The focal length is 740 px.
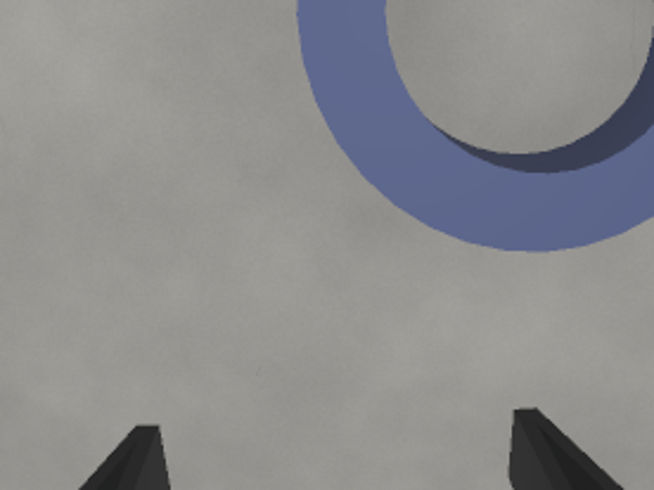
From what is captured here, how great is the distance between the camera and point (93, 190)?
192mm

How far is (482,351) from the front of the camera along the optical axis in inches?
8.18

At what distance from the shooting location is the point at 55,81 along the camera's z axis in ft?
0.599

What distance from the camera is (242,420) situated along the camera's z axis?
0.702ft

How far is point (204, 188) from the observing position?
0.192 m

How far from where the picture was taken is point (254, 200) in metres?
0.193

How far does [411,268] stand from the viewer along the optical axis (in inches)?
7.85

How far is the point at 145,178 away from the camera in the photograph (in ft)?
0.627
